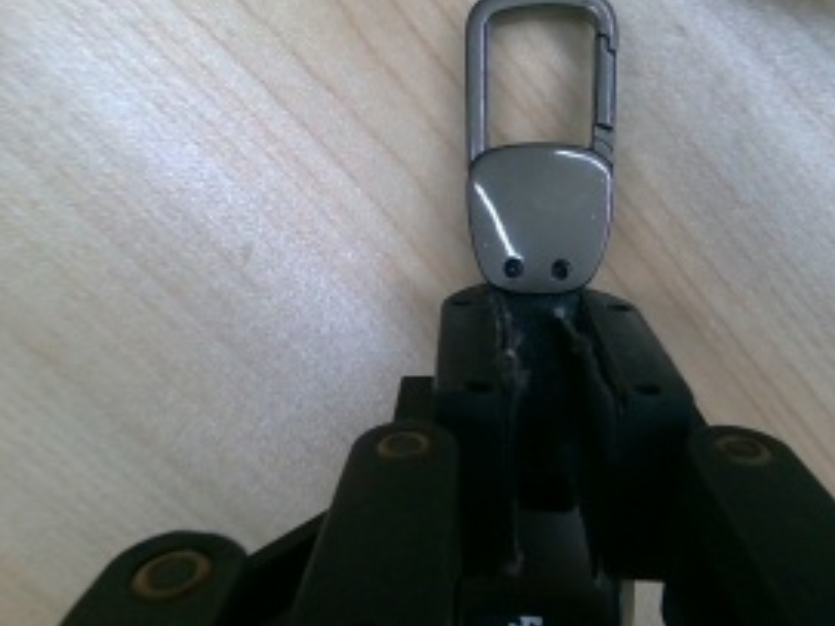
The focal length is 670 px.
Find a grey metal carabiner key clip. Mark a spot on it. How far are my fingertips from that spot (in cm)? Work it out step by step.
Where the fingertips would meet: at (532, 359), depth: about 11.2 cm
Grey metal carabiner key clip: at (537, 183), depth: about 8.1 cm
Ahead = object depth - fingertip depth = 8.1 - 11.2 = -3.1 cm
Right of the fingertips: about -0.2 cm
Down from the fingertips: about -2.3 cm
Total distance = sqrt(ahead^2 + right^2 + down^2) = sqrt((-3.1)^2 + (-0.2)^2 + (-2.3)^2) = 3.9 cm
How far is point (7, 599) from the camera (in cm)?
12.1
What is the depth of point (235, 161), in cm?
10.3
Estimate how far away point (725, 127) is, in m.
0.103
